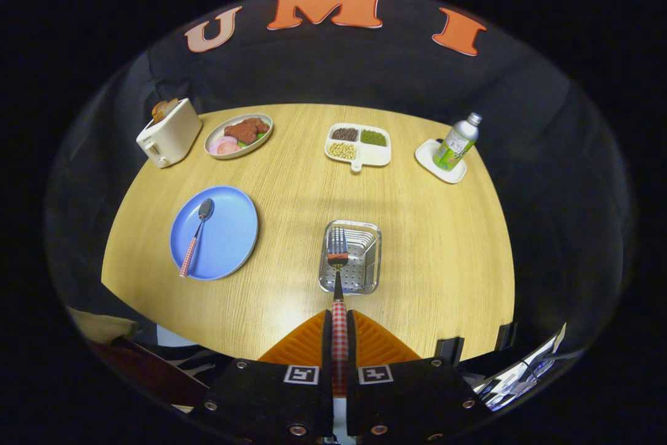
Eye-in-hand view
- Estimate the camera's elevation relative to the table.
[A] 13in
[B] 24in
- A
